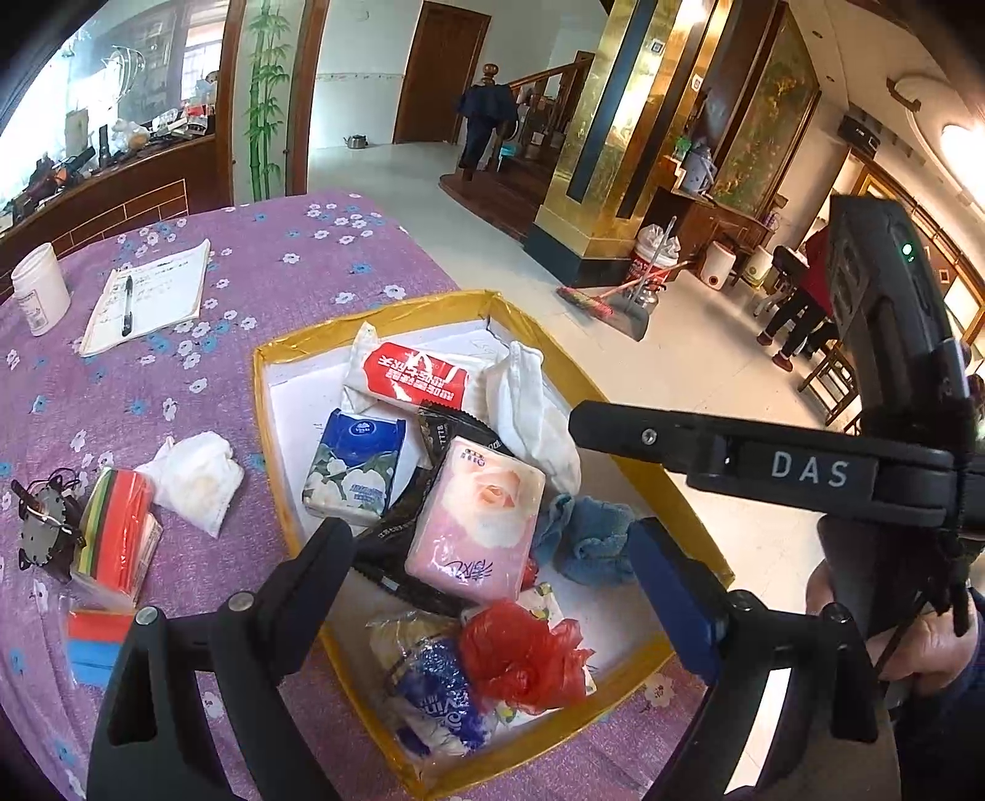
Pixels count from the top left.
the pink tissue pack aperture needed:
2 in
